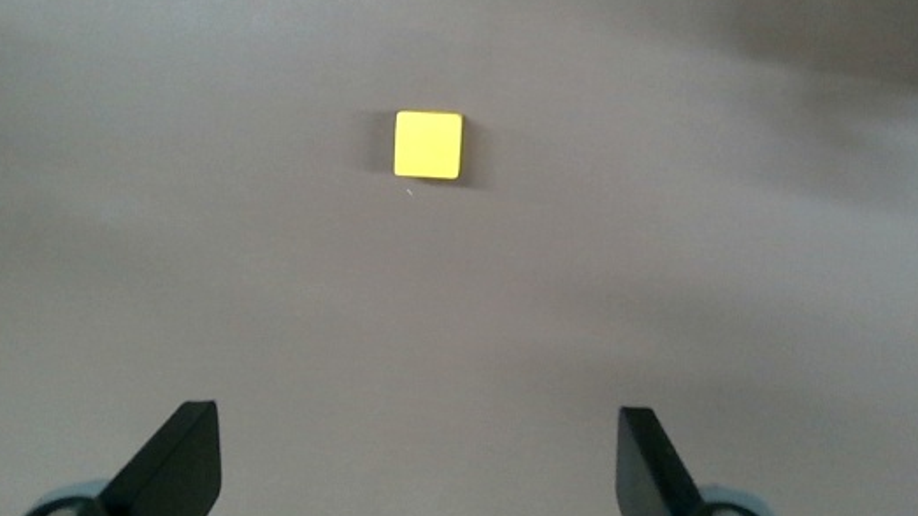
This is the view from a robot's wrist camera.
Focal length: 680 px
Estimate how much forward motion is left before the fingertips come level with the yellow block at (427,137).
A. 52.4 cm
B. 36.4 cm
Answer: B
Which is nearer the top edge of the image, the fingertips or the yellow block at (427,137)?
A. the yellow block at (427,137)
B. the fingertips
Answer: A
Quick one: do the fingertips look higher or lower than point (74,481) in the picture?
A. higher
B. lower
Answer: A
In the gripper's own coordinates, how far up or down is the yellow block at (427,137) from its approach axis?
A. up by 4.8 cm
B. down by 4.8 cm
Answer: A
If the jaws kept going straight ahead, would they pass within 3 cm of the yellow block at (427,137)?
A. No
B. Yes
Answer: A
